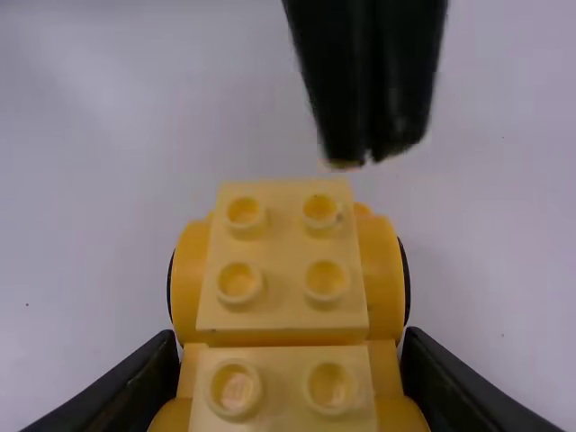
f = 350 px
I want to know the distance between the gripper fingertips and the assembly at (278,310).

~3.4 cm

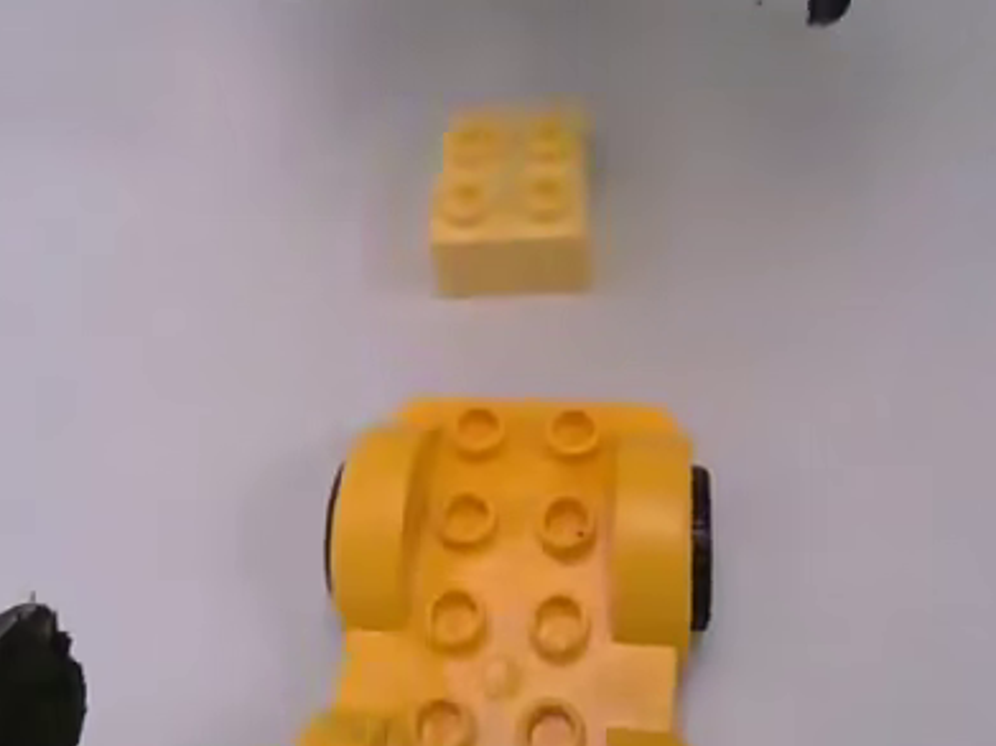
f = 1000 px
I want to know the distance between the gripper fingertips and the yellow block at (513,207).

~12.1 cm

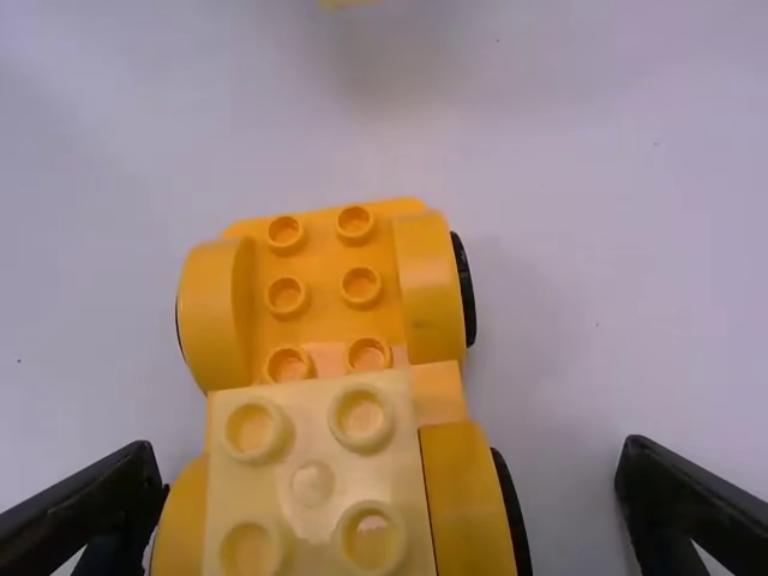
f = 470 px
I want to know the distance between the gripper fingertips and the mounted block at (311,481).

~3.2 cm

